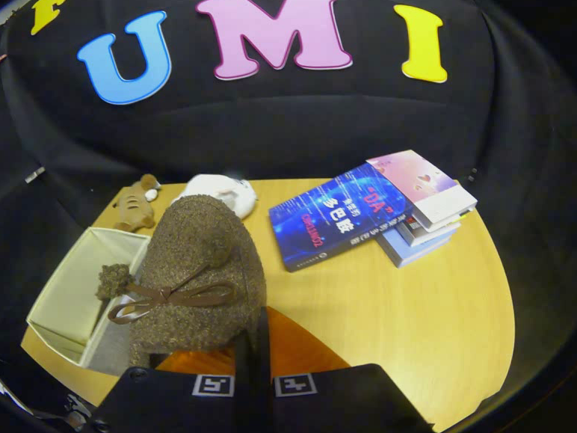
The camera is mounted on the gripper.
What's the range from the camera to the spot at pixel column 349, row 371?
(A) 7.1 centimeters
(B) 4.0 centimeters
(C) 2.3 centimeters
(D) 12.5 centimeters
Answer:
(A)
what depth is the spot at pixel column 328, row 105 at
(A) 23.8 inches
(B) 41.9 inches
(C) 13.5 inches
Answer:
(A)
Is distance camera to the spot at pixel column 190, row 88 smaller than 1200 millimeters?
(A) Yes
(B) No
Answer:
(A)
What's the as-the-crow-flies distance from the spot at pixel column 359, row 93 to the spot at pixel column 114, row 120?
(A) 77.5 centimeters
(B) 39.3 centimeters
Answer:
(A)
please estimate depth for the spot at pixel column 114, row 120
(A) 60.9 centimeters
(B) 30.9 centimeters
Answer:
(A)
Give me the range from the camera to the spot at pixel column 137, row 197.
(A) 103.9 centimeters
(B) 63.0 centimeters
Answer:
(B)
